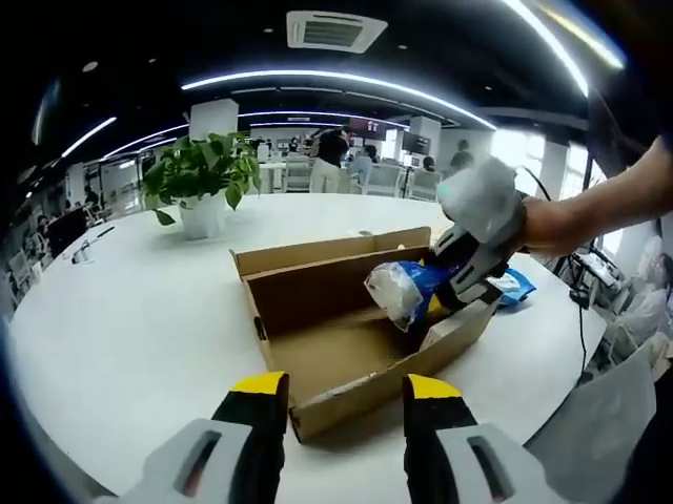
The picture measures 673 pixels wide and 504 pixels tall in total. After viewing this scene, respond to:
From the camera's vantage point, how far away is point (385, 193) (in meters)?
2.800

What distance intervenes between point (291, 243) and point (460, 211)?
0.422m

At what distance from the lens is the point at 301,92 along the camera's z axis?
12.135ft

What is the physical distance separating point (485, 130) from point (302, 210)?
5.210 meters

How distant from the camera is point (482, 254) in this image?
0.636 ft

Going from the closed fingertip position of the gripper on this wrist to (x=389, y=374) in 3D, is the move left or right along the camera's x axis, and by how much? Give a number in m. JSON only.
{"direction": "right", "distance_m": 0.037}

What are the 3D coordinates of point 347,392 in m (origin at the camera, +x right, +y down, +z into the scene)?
(0.001, 0.084, 0.139)

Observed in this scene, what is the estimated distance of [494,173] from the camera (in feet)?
0.465

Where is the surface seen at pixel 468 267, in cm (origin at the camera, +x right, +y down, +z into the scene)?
(12.7, -0.5, 20.6)

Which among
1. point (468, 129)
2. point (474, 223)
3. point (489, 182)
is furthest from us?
point (468, 129)

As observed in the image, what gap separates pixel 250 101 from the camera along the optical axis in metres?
3.923

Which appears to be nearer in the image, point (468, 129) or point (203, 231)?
point (203, 231)

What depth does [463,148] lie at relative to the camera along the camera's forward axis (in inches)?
162.10

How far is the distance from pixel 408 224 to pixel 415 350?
0.570 metres

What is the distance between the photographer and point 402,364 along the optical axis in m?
0.167

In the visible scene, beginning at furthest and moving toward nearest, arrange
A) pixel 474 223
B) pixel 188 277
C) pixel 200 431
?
pixel 188 277, pixel 474 223, pixel 200 431

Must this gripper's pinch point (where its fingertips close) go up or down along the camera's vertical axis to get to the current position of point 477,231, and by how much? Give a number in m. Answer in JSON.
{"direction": "up", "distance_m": 0.087}

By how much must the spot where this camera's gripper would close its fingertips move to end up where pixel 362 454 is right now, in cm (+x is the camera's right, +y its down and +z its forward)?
(1.7, 11.7, 2.8)

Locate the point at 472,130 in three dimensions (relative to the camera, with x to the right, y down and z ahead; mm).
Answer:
(2980, -3346, 3795)

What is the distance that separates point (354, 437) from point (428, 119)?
6.199m

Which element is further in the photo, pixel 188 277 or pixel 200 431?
pixel 188 277

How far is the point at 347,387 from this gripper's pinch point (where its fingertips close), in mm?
32

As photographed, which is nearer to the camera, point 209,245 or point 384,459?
point 384,459

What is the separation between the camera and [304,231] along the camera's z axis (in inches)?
23.53

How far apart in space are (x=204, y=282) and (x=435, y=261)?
39.0cm

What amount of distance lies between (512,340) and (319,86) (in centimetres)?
516.9

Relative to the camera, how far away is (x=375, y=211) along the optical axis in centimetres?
84.8
